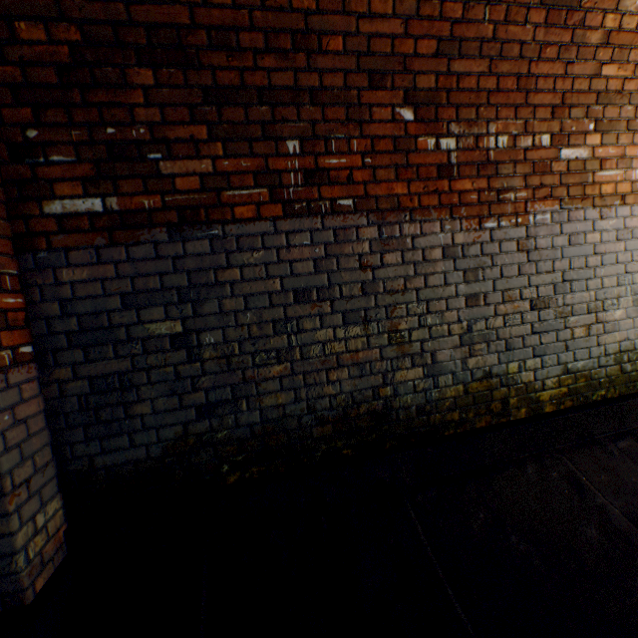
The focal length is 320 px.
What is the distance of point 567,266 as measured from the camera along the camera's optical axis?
251 centimetres

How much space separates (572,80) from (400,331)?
221cm

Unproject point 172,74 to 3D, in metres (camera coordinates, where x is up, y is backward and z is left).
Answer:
(1.36, -1.78, 0.81)

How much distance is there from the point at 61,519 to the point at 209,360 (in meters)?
1.17

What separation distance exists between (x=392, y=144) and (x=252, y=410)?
6.49 feet

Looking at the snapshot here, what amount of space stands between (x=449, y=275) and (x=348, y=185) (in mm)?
956

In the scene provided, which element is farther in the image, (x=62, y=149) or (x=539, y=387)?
(x=539, y=387)

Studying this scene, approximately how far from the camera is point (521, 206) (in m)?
2.38

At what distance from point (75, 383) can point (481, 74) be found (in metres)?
3.24

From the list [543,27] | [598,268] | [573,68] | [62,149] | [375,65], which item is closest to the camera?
[62,149]

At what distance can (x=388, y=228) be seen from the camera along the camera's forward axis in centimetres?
218

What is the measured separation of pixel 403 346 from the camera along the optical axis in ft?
7.42

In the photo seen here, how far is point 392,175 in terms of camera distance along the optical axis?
2145 mm

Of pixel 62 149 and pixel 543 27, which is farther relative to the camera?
pixel 543 27

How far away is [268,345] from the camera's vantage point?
6.78 ft

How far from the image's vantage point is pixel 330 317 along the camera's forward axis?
2.14 m

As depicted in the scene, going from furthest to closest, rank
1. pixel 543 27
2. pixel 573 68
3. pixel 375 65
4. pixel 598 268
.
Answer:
pixel 598 268
pixel 573 68
pixel 543 27
pixel 375 65

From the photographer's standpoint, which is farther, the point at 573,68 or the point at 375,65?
the point at 573,68

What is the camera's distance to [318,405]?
85.0 inches

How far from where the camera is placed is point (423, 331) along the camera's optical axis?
2.29 metres

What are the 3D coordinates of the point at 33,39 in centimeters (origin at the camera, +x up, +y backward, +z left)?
(141, -161, 144)

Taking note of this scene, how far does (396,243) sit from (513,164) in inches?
42.7

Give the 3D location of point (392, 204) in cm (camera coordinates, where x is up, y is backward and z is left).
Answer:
(78, -217, -50)
